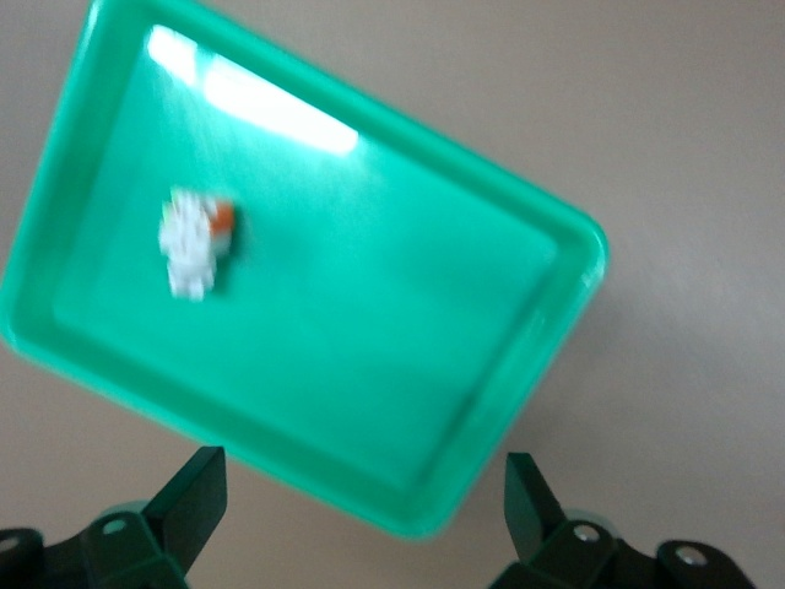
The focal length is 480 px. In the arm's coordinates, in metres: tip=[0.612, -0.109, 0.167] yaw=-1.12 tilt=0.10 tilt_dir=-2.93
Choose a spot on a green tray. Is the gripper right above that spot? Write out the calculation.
Green tray: at (406, 331)
Spot straight below the gripper: (387, 344)
Offset right in the picture ≈ 0.014 m
Offset up in the picture ≈ 0.009 m
Picture right, in the arm's axes = (cos(yaw), sin(yaw)) = (cos(-1.12), sin(-1.12)) = (0.436, -0.900)
Picture up, in the arm's axes = (-sin(yaw), cos(yaw)) = (0.900, 0.436)
Move = offset right · picture right + offset up · picture up = 0.014 · (0.436, -0.900) + 0.009 · (0.900, 0.436) = (0.014, -0.009) m
New position = tip + move = (0.612, -0.109) + (0.014, -0.009) = (0.626, -0.118) m
Distance to move = √(0.014² + (-0.009)²) = 0.017 m
Lined up (within 0.02 m)? 0.017 < 0.02, so yes
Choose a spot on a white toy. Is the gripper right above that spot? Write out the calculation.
White toy: at (194, 247)
Spot straight below the gripper: (387, 344)
Offset right in the picture ≈ -0.112 m
Offset up in the picture ≈ 0.072 m
Picture right, in the arm's axes = (cos(yaw), sin(yaw)) = (cos(-1.12), sin(-1.12)) = (0.436, -0.900)
Picture up, in the arm's axes = (-sin(yaw), cos(yaw)) = (0.900, 0.436)
Move = offset right · picture right + offset up · picture up = -0.112 · (0.436, -0.900) + 0.072 · (0.900, 0.436) = (0.016, 0.132) m
New position = tip + move = (0.612, -0.109) + (0.016, 0.132) = (0.628, 0.023) m
Distance to move = √(0.016² + 0.132²) = 0.133 m
Lined up (within 0.02 m)? 0.133 ≥ 0.02, so no
